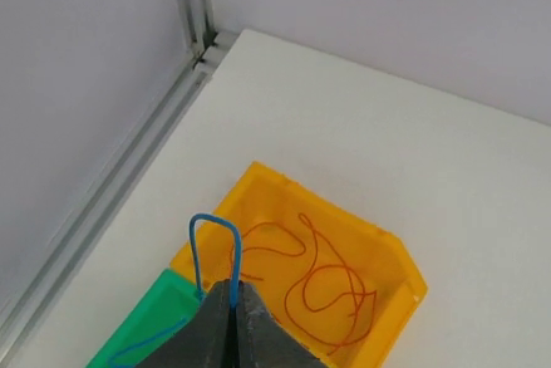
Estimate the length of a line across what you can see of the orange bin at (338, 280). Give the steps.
True span ≈ 17.9 cm
Edge pixels: (229, 194), (399, 331)
Apparent span = √((399 - 229)² + (331 - 194)²) = 218 px
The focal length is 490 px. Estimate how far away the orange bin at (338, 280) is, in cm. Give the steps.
Distance from the camera = focal length · true span / apparent span = 490 · 17.9 / 218 = 40.2 cm
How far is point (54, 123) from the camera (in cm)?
48.1
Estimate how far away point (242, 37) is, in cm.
59.9
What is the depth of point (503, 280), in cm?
43.8
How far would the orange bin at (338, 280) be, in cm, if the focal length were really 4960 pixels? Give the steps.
Distance from the camera = focal length · true span / apparent span = 4960 · 17.9 / 218 = 407.3 cm
